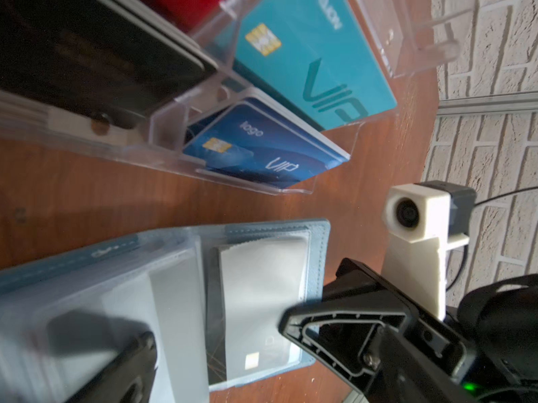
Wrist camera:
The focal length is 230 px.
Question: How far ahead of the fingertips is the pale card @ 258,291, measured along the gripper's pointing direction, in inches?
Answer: 1.3 in

